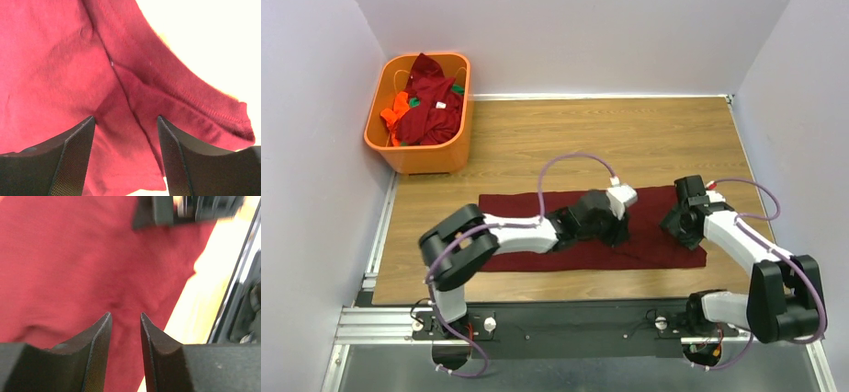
Measured from the fingertips, the shirt located at (x=53, y=61) is 8.1 centimeters away.
